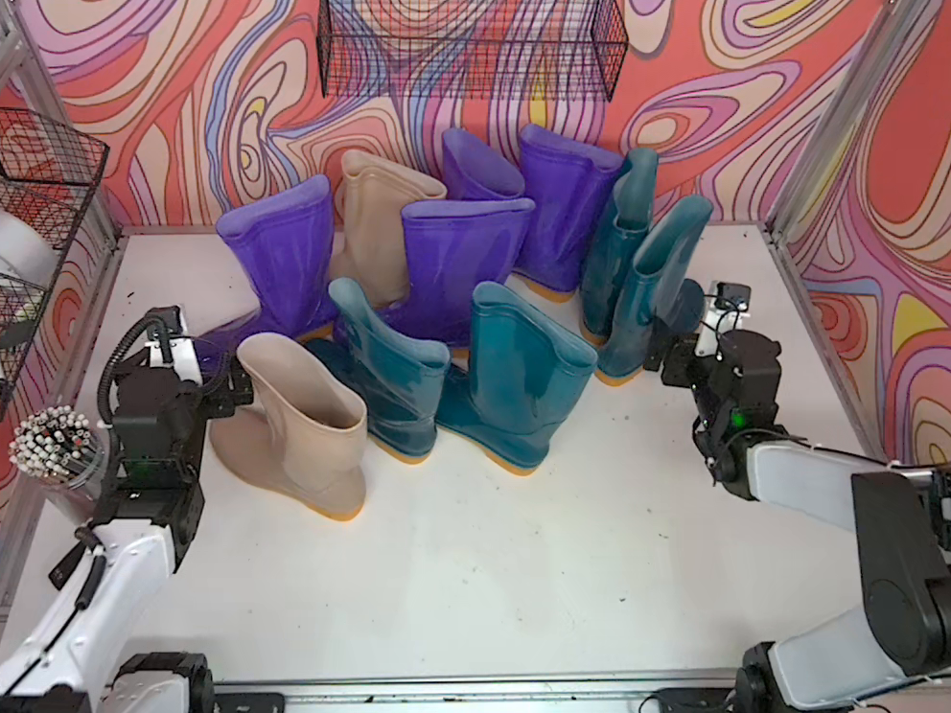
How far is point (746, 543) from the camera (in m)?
0.89
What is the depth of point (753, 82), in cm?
105.4
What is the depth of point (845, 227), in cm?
109.3
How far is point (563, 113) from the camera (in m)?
1.11
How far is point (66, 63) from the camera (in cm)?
101.2
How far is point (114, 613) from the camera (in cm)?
50.5
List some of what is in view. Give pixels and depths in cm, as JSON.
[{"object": "back thin purple rain boot", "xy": [473, 168], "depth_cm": 98.2}]
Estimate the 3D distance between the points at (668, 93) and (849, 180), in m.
0.31
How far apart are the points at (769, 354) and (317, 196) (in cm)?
55.5
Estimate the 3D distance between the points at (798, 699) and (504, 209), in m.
0.58
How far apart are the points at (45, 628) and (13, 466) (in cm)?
33.7
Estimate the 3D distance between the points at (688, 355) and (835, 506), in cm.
29.7
